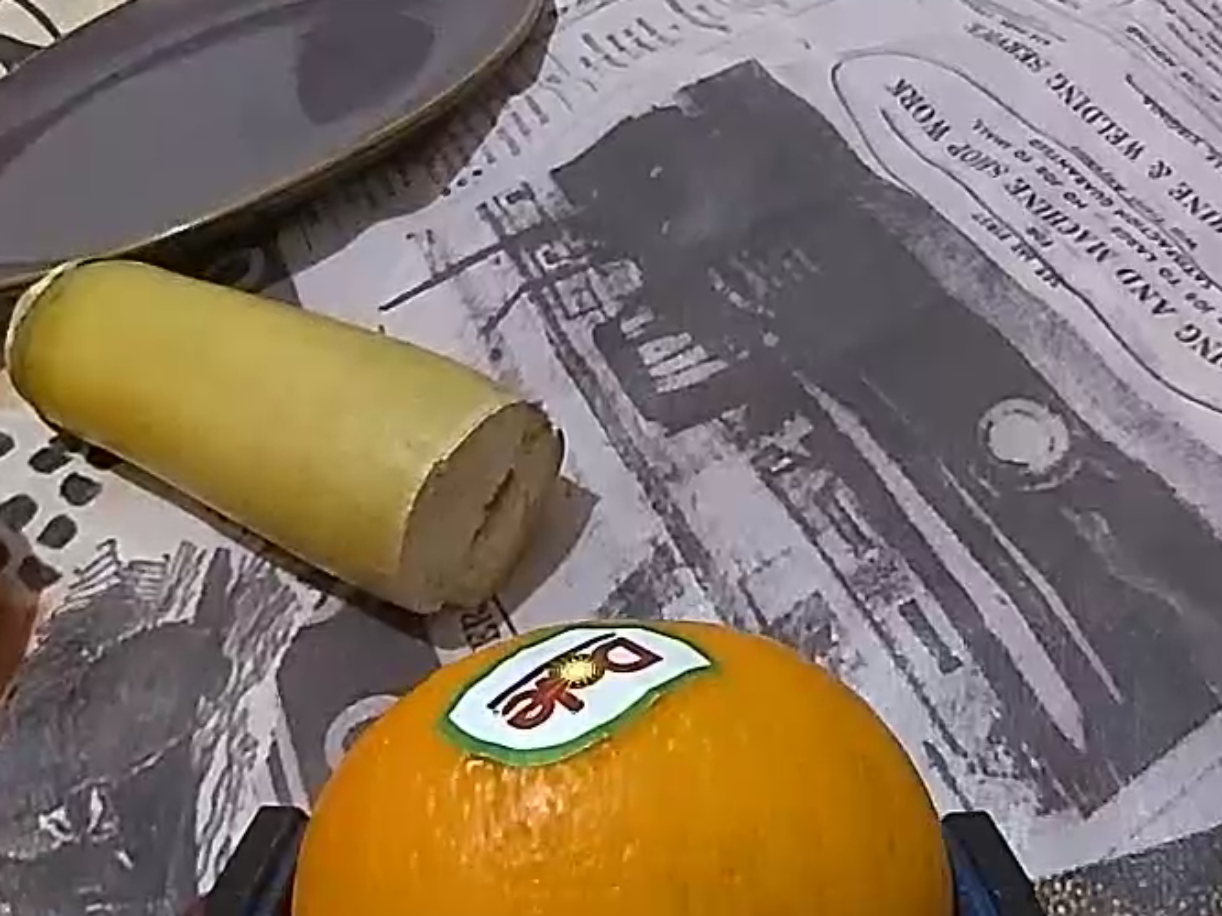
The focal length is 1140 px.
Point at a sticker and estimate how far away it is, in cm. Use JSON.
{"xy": [579, 691], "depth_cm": 9.1}
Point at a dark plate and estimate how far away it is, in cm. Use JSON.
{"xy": [211, 116], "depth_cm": 28.4}
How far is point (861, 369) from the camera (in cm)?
17.7
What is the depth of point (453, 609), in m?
0.166
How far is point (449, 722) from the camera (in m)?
0.092
